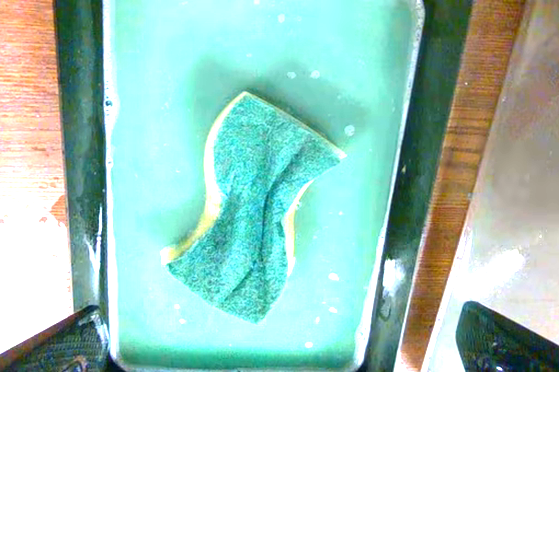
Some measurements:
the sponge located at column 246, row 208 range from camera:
8.0 in
